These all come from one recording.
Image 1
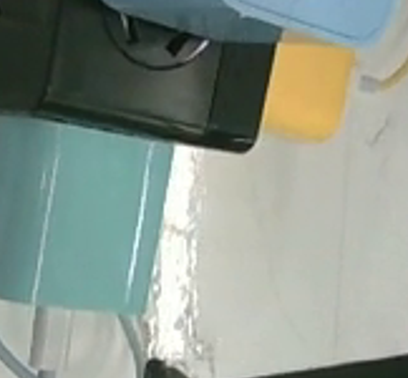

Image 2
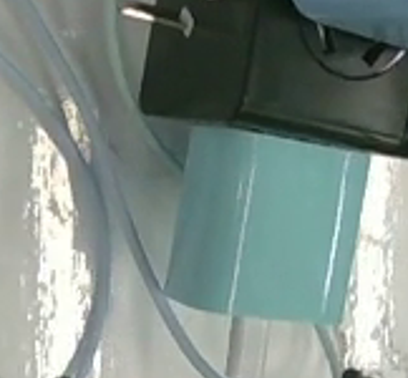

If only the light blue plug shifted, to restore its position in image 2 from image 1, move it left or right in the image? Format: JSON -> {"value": "right"}
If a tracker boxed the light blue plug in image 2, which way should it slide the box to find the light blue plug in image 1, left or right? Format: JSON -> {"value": "left"}
